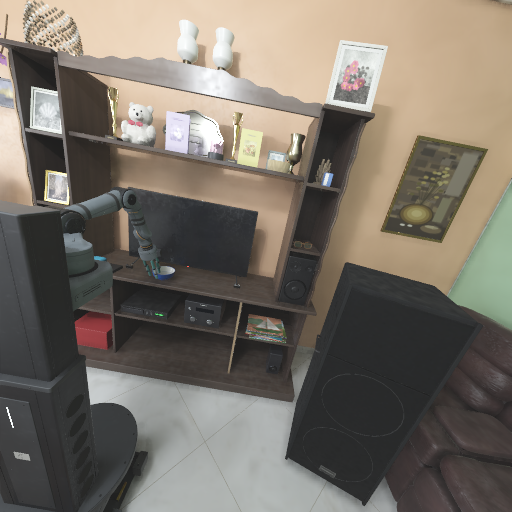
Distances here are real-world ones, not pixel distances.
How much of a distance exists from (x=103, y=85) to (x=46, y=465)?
1.858 metres

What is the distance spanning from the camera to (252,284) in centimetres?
153.0

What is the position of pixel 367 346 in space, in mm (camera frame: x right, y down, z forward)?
(463, 375, 833)

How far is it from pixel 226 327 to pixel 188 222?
2.660 feet

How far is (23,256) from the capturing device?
415mm

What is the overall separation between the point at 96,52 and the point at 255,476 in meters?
2.721

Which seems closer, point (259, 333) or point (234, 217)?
point (234, 217)

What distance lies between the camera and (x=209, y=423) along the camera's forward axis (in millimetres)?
1269

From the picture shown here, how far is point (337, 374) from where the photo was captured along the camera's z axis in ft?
2.987

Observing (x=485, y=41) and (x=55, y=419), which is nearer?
(x=55, y=419)

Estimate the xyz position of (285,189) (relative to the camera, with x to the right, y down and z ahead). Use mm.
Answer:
(224, -504, 1522)

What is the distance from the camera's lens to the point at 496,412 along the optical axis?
3.563 ft

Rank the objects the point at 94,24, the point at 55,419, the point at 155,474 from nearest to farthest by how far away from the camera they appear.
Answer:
the point at 55,419 → the point at 155,474 → the point at 94,24

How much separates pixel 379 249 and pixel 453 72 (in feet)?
3.891

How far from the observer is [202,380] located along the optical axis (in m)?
1.459

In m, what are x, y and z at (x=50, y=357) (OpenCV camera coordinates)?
(-0.525, 0.259, 0.513)

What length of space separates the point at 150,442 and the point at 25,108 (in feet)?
6.383

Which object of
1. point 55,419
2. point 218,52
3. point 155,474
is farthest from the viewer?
point 218,52

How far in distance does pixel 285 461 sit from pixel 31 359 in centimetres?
135.2

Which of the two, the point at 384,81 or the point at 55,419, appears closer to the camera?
the point at 55,419

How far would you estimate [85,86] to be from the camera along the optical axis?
1.146m

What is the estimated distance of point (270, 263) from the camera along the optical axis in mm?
1716

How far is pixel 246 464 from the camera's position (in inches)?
43.91
